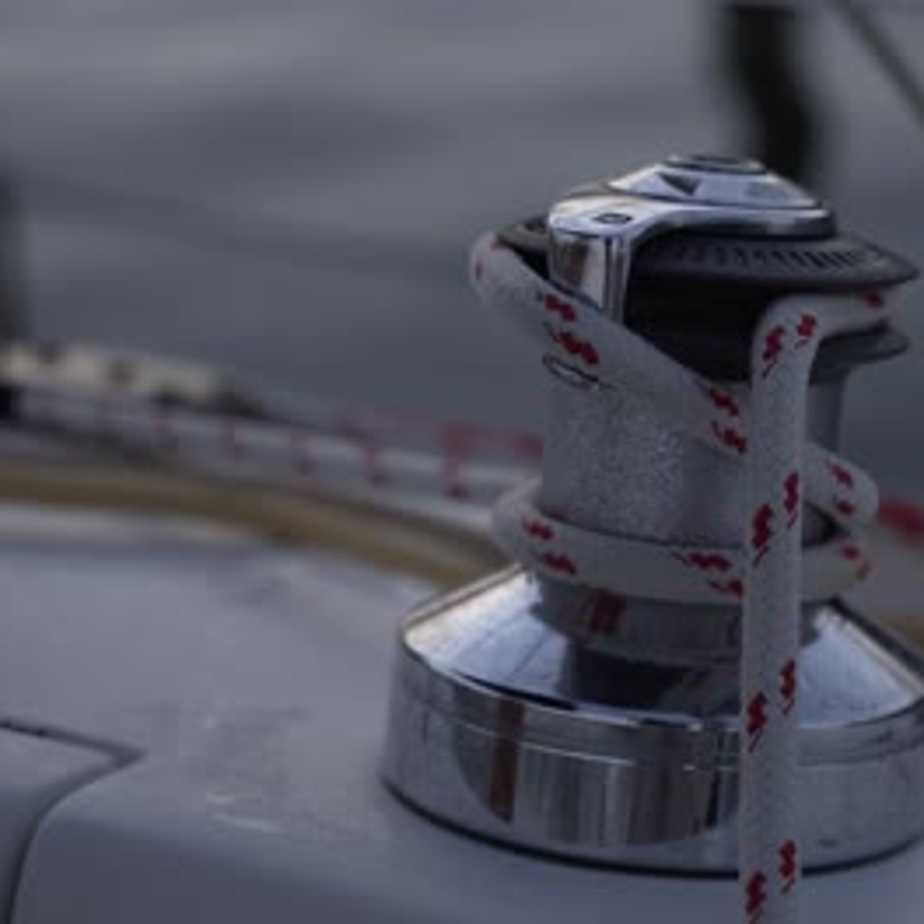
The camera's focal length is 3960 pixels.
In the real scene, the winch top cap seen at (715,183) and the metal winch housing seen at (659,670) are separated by 12.9 centimetres, point to point.
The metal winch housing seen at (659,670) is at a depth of 104.3 centimetres.
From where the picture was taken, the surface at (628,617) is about 105.2 centimetres away.
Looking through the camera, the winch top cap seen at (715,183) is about 104.0 centimetres away.
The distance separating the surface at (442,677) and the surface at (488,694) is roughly 1.8 centimetres.
